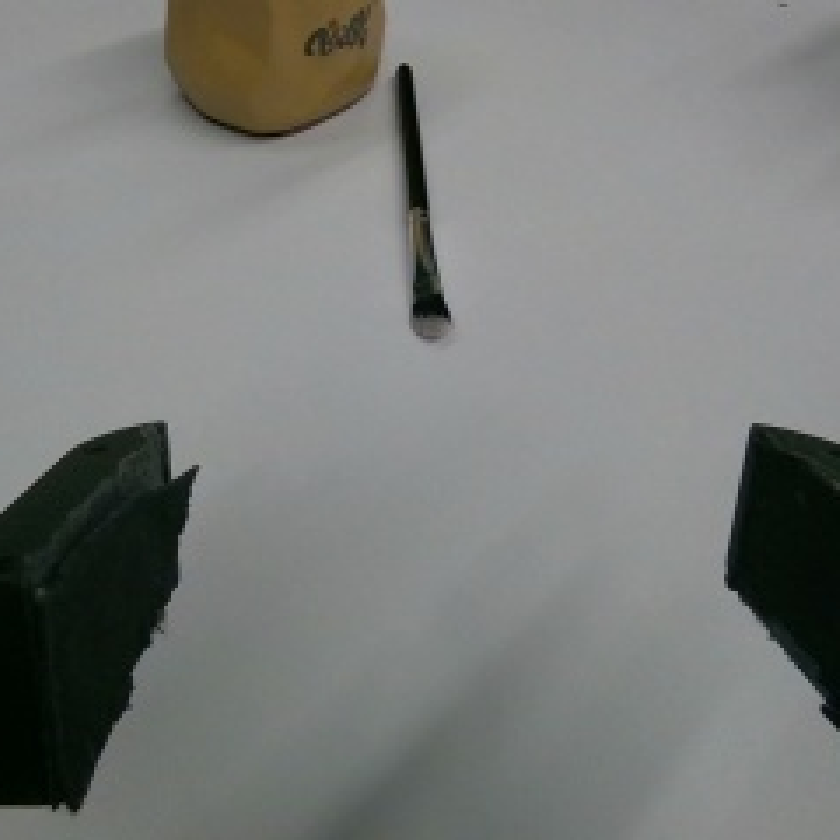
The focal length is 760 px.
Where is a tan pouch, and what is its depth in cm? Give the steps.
Pixel: (271, 61)
Edge pixels: (169, 66), (376, 66)
Apparent size = 376 − 169 = 207 px
True size ≈ 7.7 cm
Depth = focal length × true size / apparent size = 760 × 7.7 / 207 = 28.3 cm
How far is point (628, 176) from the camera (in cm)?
28.6
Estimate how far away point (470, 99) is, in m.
0.313
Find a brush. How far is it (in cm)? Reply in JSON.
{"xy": [432, 313], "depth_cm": 23.1}
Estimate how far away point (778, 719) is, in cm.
16.3
